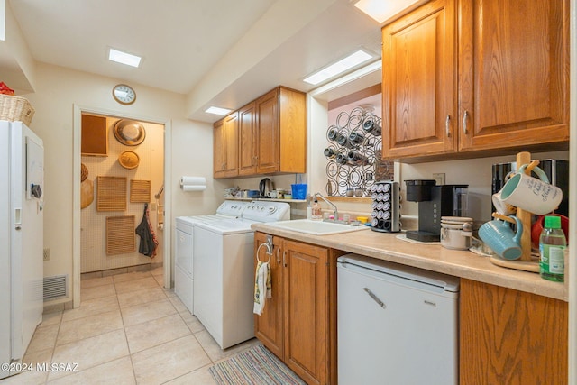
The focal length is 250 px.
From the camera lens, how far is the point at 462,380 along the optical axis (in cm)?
88

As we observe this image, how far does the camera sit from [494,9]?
1.07m

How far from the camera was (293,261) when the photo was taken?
159cm

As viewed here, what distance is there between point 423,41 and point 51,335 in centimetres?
349

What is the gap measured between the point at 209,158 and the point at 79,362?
2.53 meters

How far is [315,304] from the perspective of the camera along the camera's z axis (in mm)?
1439

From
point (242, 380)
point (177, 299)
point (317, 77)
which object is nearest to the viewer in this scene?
point (242, 380)

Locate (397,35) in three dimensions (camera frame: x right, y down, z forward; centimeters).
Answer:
(63, -90, 144)

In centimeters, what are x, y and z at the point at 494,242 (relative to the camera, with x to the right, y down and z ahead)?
(76, 19, 92)

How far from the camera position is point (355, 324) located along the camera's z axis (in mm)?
1247

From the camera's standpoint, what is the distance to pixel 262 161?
8.49ft

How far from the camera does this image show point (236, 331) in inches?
78.2

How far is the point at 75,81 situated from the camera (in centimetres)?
273

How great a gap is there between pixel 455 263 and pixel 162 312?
106 inches

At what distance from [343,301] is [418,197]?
0.70 metres

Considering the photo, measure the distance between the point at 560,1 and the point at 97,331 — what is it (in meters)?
3.52

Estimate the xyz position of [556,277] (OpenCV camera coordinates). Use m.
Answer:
(0.78, 0.25, 0.73)

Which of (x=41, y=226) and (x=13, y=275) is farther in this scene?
(x=41, y=226)

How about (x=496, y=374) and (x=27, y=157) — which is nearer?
(x=496, y=374)

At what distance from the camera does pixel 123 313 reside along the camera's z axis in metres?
2.54

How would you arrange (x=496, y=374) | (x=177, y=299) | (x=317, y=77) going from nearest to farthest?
1. (x=496, y=374)
2. (x=317, y=77)
3. (x=177, y=299)

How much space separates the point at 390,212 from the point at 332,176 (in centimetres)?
106
